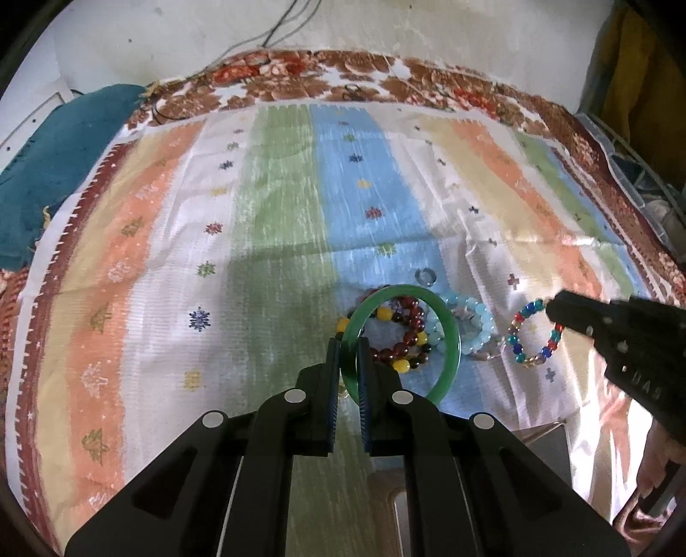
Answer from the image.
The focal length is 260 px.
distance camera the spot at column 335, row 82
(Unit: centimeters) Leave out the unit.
52.6
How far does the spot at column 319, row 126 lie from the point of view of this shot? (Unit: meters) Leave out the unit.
0.401
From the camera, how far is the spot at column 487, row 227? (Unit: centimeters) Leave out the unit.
30.3
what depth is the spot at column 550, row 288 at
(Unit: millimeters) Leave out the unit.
266
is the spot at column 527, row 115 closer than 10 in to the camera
Nope
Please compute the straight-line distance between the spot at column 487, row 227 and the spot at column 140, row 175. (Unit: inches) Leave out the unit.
21.5
